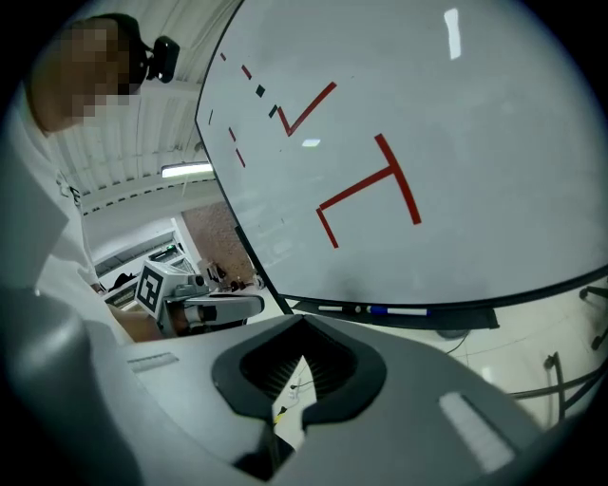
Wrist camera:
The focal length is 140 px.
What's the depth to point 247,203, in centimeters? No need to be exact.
Approx. 41 centimeters.
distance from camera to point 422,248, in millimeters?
Approx. 163 millimeters.
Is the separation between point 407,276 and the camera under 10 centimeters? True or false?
False.
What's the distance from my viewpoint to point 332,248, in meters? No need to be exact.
Approx. 0.27 meters.
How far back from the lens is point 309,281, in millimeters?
Approx. 369 millimeters.
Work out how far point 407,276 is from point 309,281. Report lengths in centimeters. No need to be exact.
Approx. 24 centimeters.
